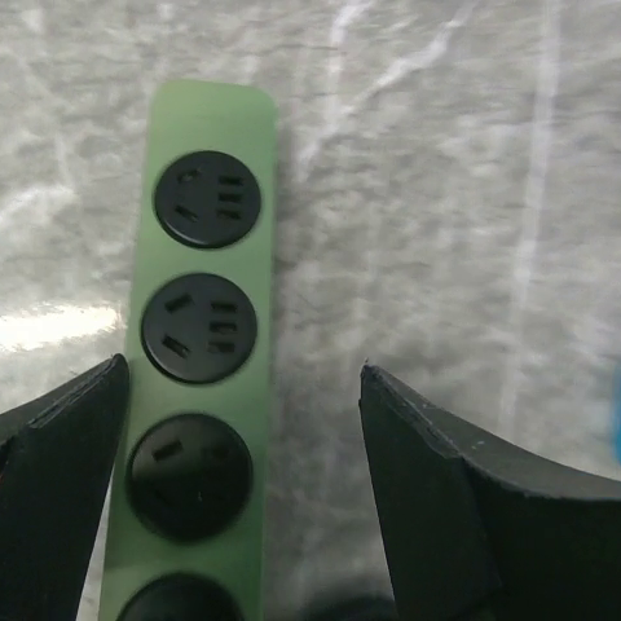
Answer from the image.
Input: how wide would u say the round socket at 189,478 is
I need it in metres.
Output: 0.036 m.
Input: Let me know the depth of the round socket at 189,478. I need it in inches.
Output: 5.8 in.
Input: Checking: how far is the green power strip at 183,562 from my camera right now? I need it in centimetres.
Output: 14.3 cm.
